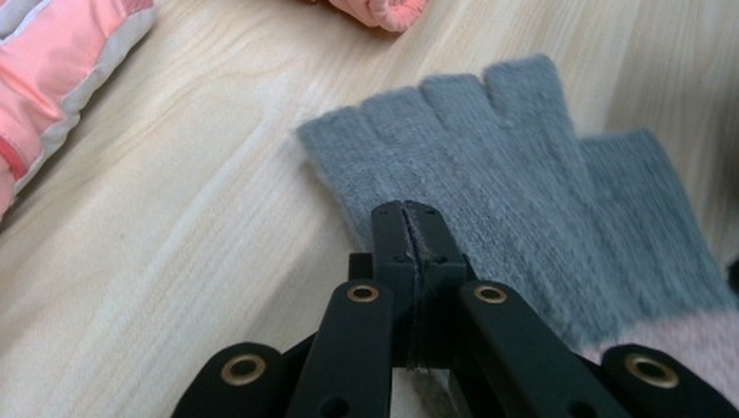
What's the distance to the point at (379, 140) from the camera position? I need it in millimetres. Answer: About 132mm.
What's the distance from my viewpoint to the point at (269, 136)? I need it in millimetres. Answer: About 138mm.
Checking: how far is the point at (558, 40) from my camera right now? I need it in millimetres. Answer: About 186mm.
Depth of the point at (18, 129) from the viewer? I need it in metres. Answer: About 0.100m.
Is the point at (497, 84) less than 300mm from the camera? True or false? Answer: True.
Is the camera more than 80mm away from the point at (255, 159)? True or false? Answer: True.
